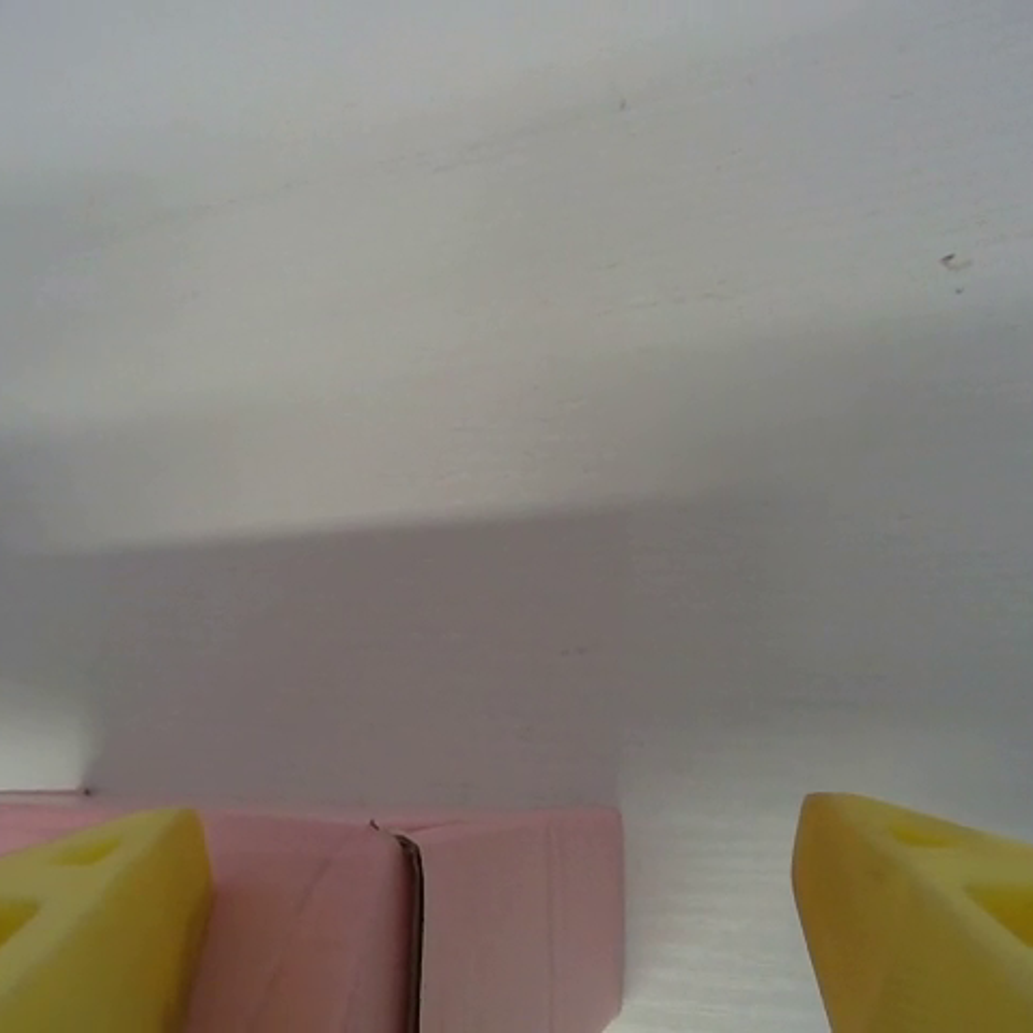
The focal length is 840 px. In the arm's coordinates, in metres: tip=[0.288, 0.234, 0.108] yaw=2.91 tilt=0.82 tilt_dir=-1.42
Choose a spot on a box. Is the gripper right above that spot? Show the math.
Box: at (468, 920)
Spot straight below the gripper: (662, 800)
Gap right in the picture ≈ -0.007 m
Gap up in the picture ≈ -0.011 m
Picture right, in the arm's axes = (cos(yaw), sin(yaw)) = (cos(2.91), sin(2.91)) = (-0.973, 0.230)
Picture up, in the arm's axes = (-sin(yaw), cos(yaw)) = (-0.230, -0.973)
Move = gap right · picture right + gap up · picture up = -0.007 · (-0.973, 0.230) + (-0.011) · (-0.230, -0.973) = (0.009, 0.009) m
New position = tip + move = (0.288, 0.234) + (0.009, 0.009) = (0.297, 0.243) m
Distance to move = √(0.009² + 0.009²) = 0.013 m
Lined up (within 0.02 m)? 0.013 < 0.02, so yes
